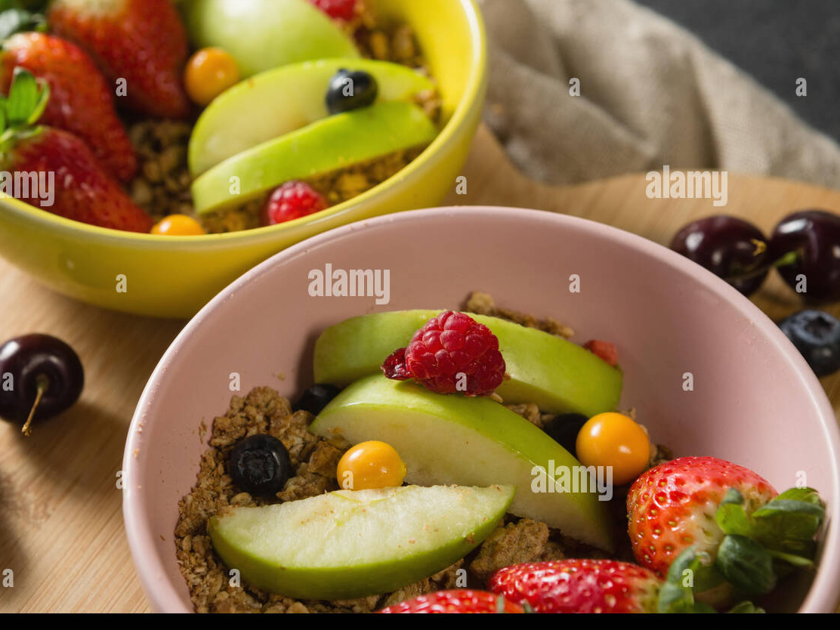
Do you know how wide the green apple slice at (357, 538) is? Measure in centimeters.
2
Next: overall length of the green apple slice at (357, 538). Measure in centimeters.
6
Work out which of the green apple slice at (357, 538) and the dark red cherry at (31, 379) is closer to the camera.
green apple slice
